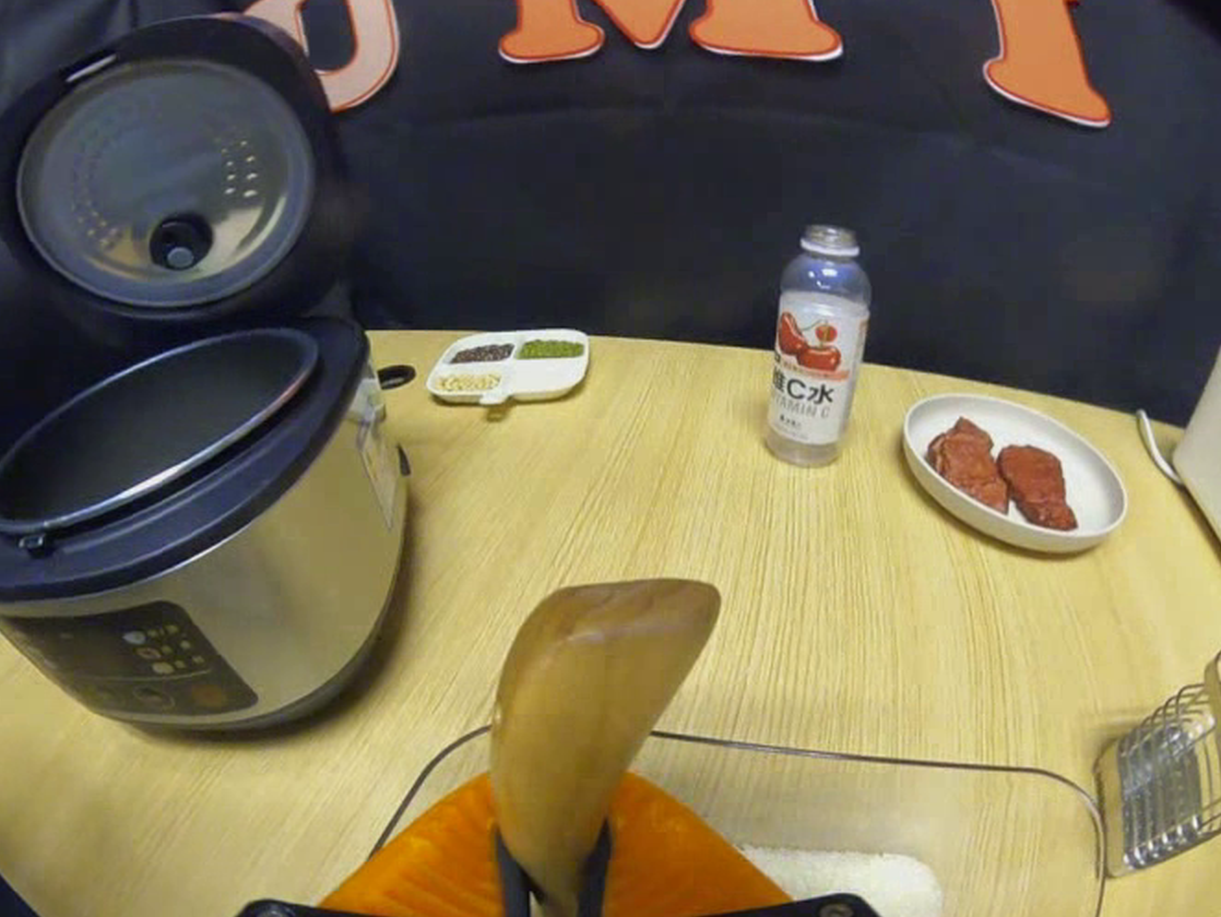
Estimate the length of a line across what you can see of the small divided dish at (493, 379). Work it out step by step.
True size ~ 16.6 cm
Edges: (429, 373), (588, 362)
Size in the image = sqrt((588 - 429)**2 + (373 - 362)**2) = 159 px
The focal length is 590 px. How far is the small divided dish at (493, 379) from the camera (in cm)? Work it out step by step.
Depth = focal length * true size / size in the image = 590 * 16.6 / 159 = 61.6 cm
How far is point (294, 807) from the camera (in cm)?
23.3
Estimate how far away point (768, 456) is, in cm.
44.3
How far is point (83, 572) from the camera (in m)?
0.153
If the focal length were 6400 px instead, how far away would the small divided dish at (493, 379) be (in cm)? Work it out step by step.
Depth = focal length * true size / size in the image = 6400 * 16.6 / 159 = 668.2 cm
